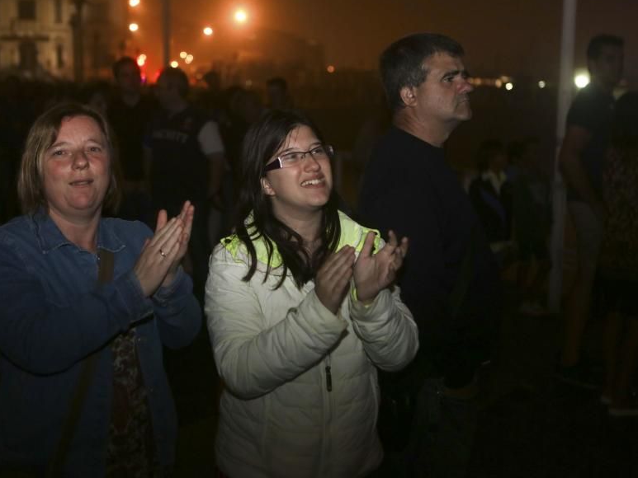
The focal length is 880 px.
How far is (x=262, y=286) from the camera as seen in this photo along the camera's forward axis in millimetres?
2826

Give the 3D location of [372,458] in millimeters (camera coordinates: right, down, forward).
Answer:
(177, 726, 2941)

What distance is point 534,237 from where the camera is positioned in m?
8.33

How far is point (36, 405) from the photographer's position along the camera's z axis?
101 inches

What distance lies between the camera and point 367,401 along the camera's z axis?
2.89 metres

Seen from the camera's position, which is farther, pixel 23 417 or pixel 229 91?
pixel 229 91

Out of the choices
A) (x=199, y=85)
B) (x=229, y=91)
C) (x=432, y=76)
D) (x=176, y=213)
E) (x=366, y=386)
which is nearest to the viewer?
(x=366, y=386)

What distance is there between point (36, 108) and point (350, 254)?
12029mm

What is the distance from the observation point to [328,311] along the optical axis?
251 centimetres

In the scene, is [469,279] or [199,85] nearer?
[469,279]

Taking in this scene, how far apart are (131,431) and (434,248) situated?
1298mm

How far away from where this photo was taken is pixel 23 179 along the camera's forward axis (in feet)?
9.08

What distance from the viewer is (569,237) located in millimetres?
11082

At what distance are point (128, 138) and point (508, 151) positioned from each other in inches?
151

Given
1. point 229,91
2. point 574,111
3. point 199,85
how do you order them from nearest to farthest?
point 574,111
point 229,91
point 199,85

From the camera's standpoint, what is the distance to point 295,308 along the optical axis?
8.95ft

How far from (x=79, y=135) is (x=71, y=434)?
3.03 feet

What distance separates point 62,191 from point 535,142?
255 inches

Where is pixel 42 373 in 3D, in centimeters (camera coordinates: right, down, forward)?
(-78, 38, 248)

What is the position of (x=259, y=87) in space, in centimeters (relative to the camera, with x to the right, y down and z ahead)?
(-383, -977, 5685)

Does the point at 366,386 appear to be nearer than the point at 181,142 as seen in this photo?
Yes

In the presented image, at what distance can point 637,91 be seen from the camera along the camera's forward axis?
5.57m

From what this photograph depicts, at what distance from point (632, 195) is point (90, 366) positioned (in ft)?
13.0
